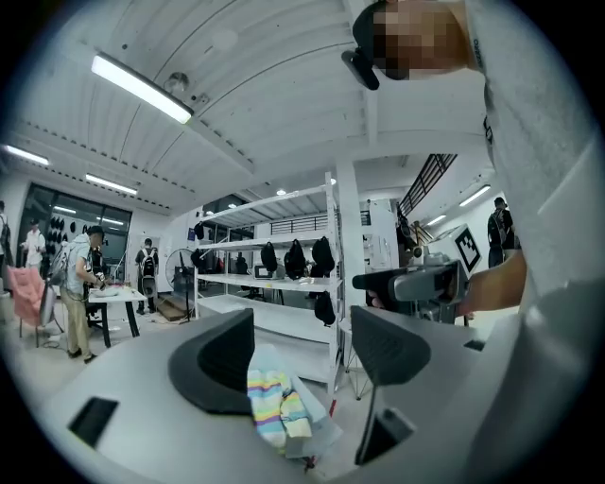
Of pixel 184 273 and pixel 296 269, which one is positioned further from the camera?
pixel 184 273

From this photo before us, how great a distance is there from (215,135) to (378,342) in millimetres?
2394

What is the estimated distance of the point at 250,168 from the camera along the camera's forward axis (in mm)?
2159

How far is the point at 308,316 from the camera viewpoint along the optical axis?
57.31 inches

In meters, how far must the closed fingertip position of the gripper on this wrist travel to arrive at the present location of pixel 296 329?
1.265

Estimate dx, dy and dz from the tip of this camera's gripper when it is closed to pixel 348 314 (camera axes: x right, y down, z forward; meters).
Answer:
(0.434, 0.688, 1.195)

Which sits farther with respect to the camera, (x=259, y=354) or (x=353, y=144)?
(x=353, y=144)

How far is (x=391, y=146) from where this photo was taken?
1.505m

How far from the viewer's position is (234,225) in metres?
2.298

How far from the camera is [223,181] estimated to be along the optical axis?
2617 mm

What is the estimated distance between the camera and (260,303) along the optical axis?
1.833 meters

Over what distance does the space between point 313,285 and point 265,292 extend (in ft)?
10.481

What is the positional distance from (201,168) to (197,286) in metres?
2.108

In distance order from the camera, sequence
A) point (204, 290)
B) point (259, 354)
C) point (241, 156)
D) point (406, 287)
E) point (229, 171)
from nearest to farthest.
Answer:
point (406, 287), point (259, 354), point (241, 156), point (229, 171), point (204, 290)

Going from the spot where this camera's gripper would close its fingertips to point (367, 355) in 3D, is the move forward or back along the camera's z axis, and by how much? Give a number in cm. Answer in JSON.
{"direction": "back", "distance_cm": 4.3}

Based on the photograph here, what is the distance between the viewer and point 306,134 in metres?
1.671

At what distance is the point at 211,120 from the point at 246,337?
89.74 inches

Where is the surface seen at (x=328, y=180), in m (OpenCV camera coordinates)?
(0.211, -0.531, 1.179)

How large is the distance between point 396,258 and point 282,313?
2.827m

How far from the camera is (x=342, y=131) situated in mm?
1594

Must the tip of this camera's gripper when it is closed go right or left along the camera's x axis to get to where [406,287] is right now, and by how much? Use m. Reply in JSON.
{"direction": "right", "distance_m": 0.100}

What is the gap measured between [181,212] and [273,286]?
14.344ft

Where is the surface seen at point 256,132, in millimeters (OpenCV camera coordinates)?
(-642, -1458, 1598)

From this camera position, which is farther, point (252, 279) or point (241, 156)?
point (241, 156)

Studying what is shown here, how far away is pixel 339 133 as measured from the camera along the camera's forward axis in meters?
1.632

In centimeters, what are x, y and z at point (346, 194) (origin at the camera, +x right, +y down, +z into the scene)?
(48.8, -54.0, 157.1)

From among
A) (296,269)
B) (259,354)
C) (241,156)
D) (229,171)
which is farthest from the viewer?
(229,171)
